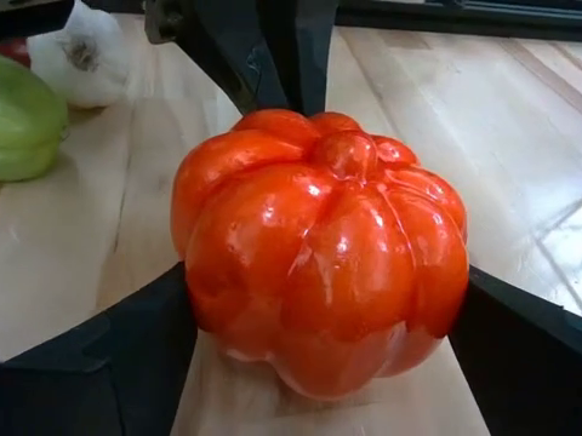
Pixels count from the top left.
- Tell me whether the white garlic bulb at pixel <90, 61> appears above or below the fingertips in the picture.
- above
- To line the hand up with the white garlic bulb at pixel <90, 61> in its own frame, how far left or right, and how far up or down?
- 4.0 inches left; 2.3 inches up
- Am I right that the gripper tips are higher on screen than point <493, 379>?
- yes
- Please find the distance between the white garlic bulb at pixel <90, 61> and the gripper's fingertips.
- roughly 5.9 inches
